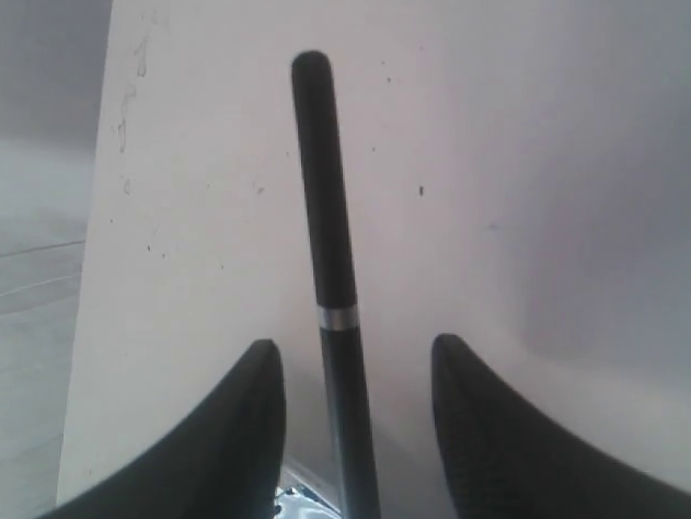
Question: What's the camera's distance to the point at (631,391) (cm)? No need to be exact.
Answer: 12 cm

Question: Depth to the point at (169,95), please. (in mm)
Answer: 233 mm

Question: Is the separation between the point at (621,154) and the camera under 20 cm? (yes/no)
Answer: yes

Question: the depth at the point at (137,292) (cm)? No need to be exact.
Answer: 32 cm

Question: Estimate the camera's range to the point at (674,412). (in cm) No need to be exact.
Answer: 11 cm

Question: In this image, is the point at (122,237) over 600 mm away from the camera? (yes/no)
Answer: no

